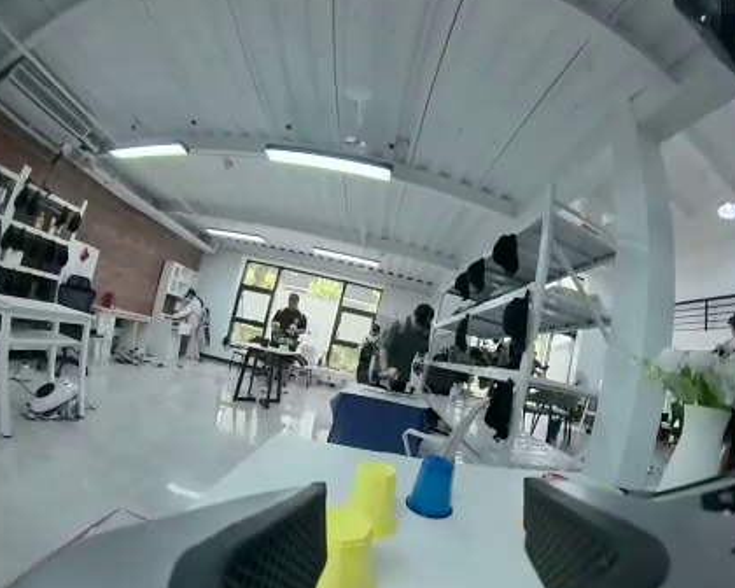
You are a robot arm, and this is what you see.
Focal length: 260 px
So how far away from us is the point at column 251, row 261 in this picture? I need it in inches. 206.4 in
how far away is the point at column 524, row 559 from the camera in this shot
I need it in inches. 6.8 in
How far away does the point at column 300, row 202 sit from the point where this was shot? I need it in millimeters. 4073 mm
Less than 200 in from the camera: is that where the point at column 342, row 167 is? yes
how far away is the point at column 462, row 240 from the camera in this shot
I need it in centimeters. 386.5 cm
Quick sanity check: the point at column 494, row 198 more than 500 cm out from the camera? no
